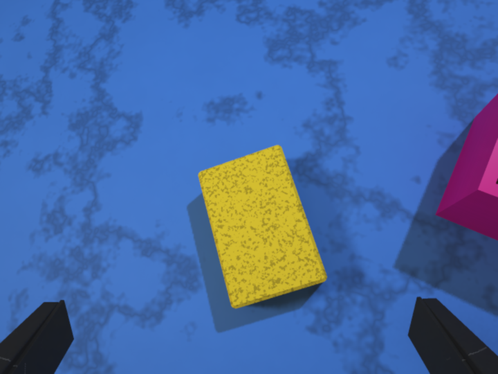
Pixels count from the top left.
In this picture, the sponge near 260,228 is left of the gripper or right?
Easy: right.
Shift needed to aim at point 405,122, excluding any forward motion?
It needs 13.1 centimetres right and 2.4 centimetres up.
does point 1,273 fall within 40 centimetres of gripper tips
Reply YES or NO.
YES
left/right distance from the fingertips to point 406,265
Looks like 11.6 centimetres right.
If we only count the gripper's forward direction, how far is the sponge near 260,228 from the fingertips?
Still 12.1 centimetres.
